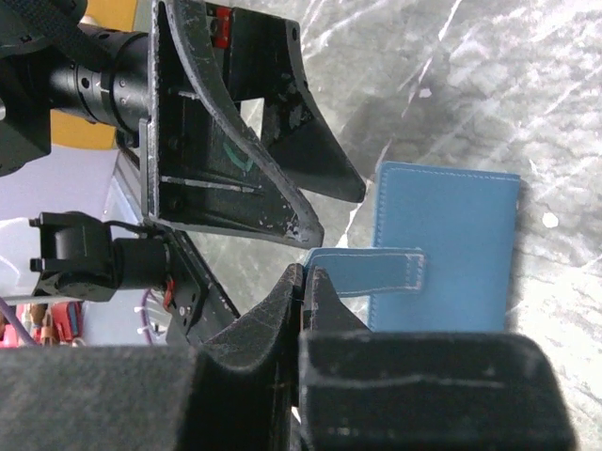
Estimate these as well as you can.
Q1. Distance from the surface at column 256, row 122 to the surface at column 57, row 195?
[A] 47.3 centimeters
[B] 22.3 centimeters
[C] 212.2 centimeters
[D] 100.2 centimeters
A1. A

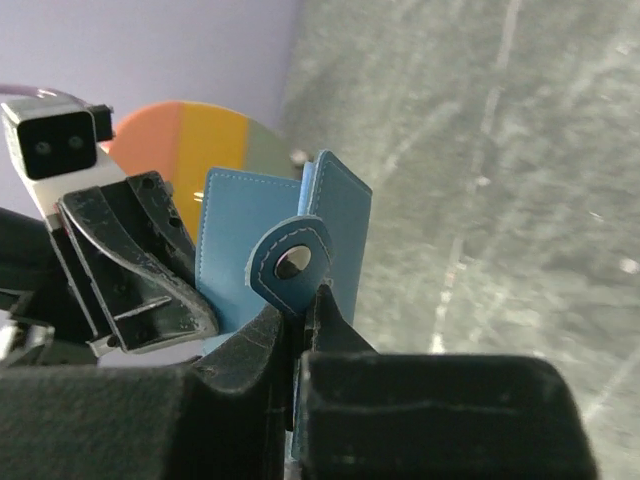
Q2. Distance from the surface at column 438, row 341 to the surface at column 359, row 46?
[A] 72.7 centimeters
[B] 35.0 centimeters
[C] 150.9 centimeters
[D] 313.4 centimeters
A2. B

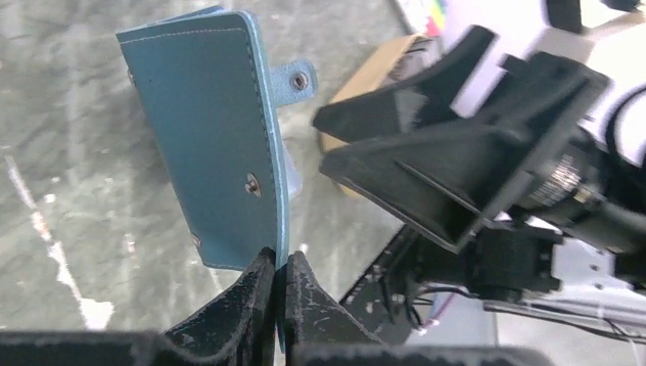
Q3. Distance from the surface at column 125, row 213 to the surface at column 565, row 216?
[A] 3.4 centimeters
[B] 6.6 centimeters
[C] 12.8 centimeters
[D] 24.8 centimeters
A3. D

